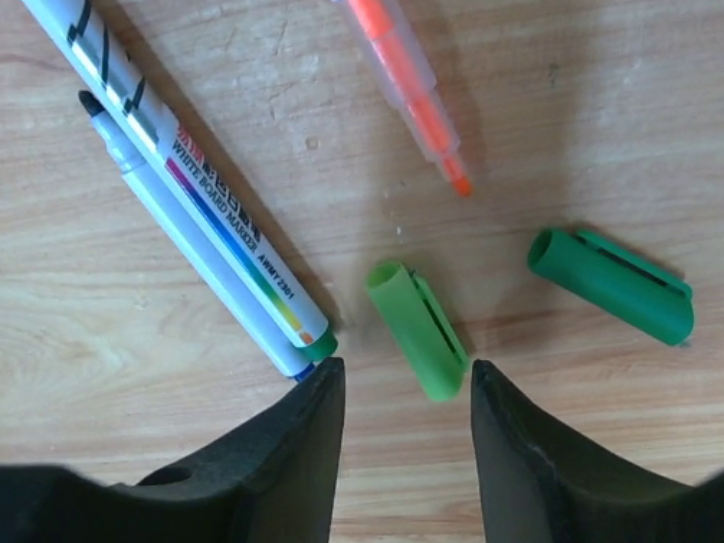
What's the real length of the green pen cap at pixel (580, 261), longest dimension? 4.1 centimetres
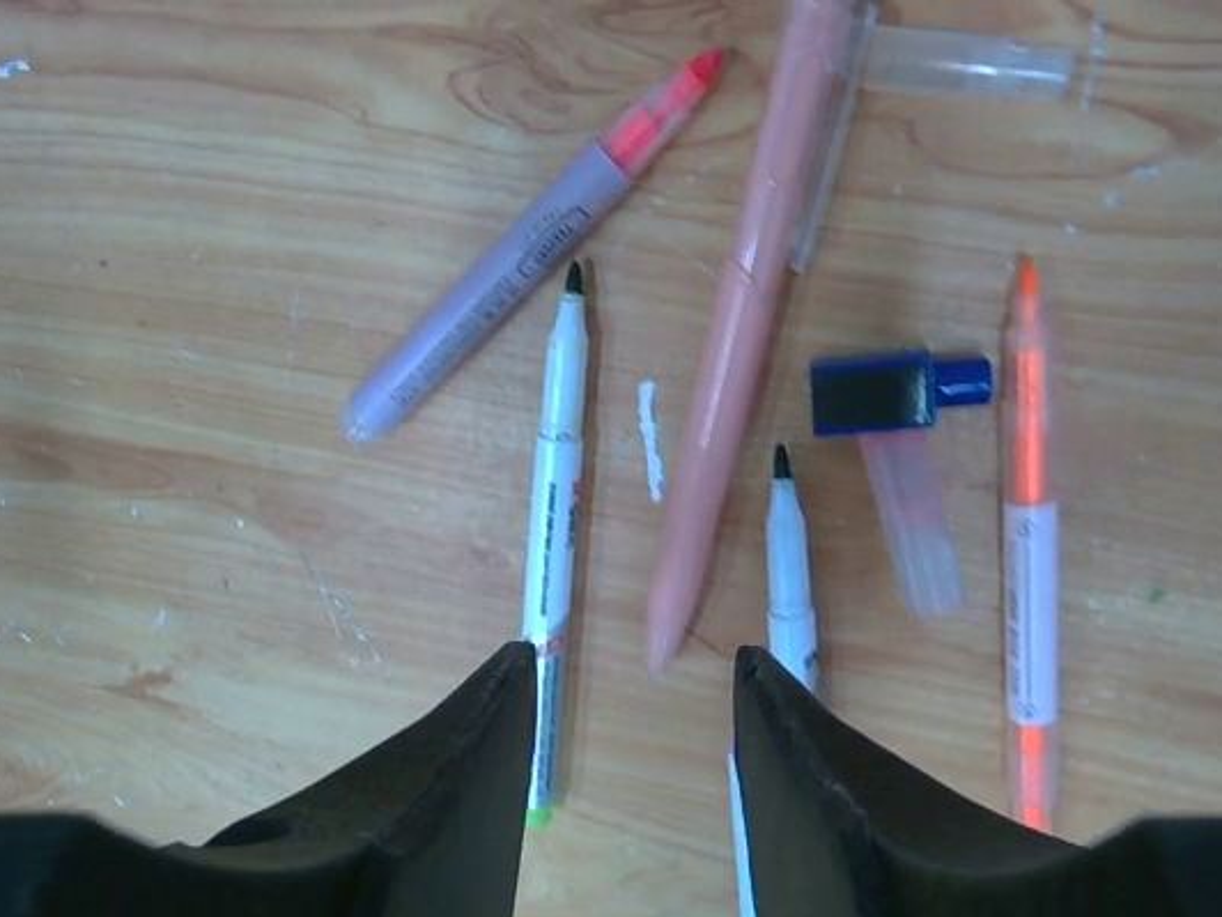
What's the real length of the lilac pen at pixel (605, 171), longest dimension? 10.5 centimetres
